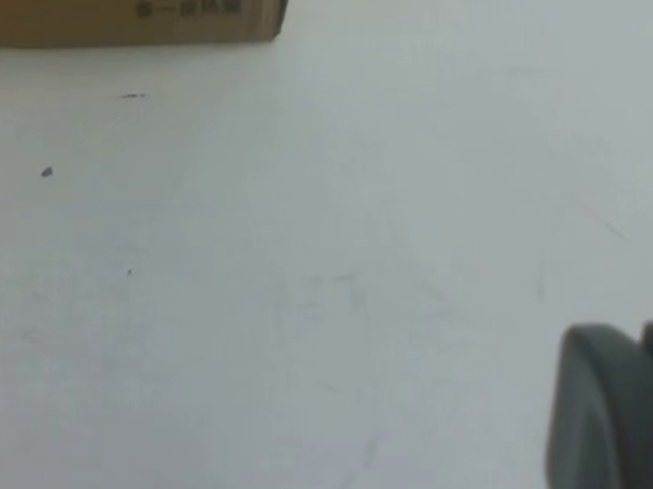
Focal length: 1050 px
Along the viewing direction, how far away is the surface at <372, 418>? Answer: 26.8 cm
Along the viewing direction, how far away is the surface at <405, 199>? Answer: 32.8 cm
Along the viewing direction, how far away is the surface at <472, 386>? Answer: 27.8 cm
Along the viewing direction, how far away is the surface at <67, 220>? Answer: 31.1 cm
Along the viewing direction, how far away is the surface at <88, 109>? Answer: 35.1 cm
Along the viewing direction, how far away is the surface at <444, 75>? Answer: 37.6 cm
